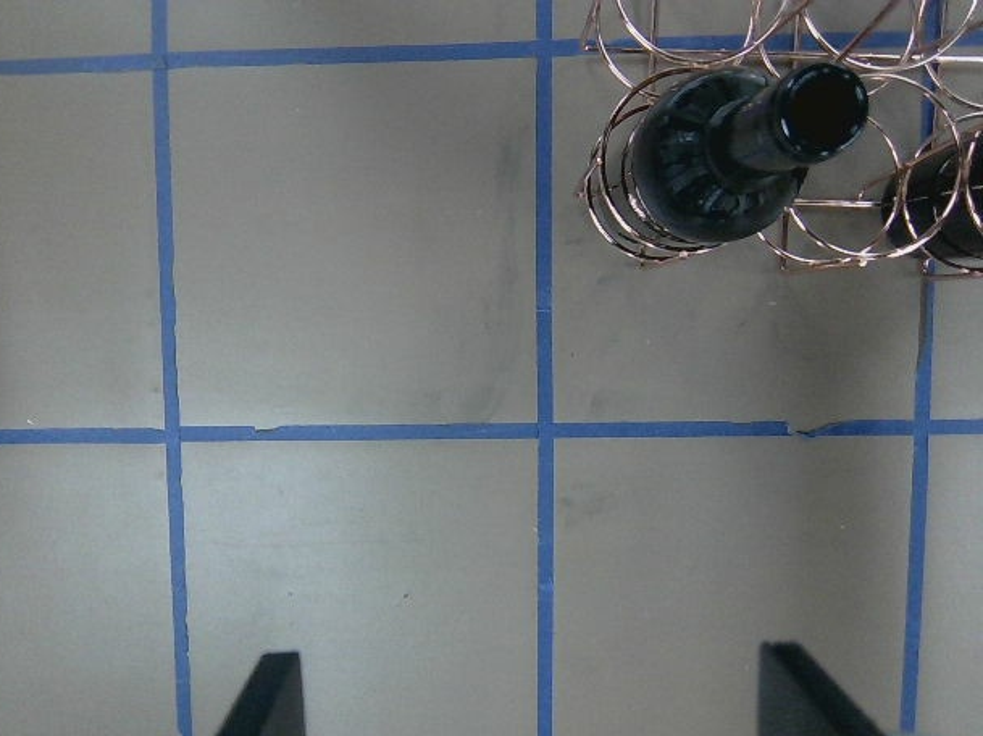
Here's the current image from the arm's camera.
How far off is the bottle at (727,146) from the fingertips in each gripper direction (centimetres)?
right 8, then up 13, then forward 12
